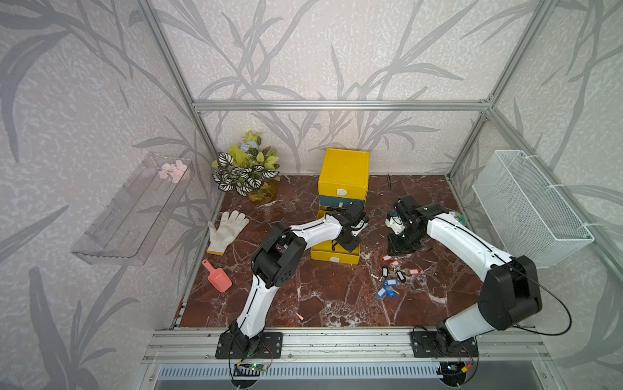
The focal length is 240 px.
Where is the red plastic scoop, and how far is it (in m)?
(217, 277), 0.889 m
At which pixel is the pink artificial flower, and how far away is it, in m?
(175, 171), 0.783 m
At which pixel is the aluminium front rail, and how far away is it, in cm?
(495, 345), 76.4 cm
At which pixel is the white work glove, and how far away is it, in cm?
(231, 224), 103.8 cm
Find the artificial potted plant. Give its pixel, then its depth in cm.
(250, 169), 88.0 cm
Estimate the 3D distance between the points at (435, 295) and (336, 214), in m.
0.478
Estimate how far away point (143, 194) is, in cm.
73.6
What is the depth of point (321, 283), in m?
0.881
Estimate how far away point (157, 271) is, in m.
0.797
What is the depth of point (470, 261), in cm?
50.4
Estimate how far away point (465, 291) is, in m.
0.858
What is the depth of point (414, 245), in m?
0.717
